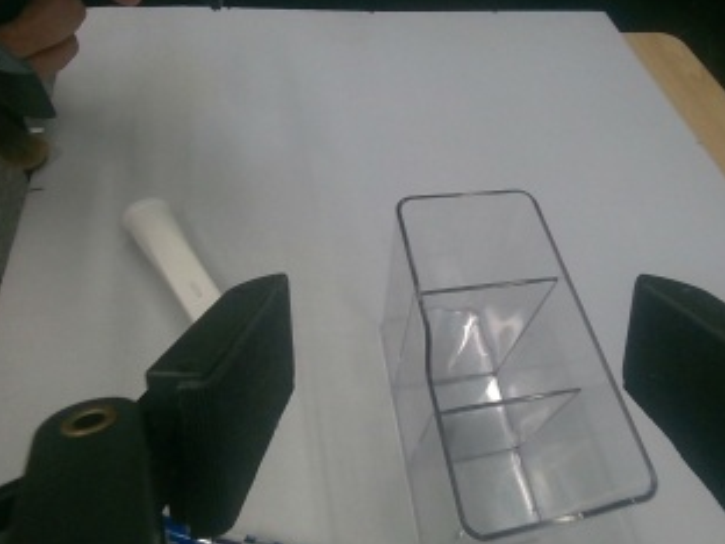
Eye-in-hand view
Operator: the depth at the box at 498,380 in millimeters?
Robot: 272 millimeters
Operator: How far back from the lens is the surface at 161,301 in millimeters?
Robot: 293 millimeters
Operator: I want to know how far the surface at 29,203 is from the camera. In millimeters, please.
Robot: 329 millimeters
Operator: does the camera sit more than 70 millimeters from the surface at 607,380
(Y/N)
Robot: Y
Operator: Give me the range from the camera to the surface at 103,347. In millimeters, please.
Robot: 276 millimeters
Operator: depth of the surface at 649,505
In millimeters, please.
Robot: 240 millimeters
Operator: Checking: how far is the surface at 482,231 from my camera right now in millimeters?
Robot: 226 millimeters
Operator: From the viewpoint of this shot, is the surface at 333,49 under 780 millimeters away? (Y/N)
Robot: Y
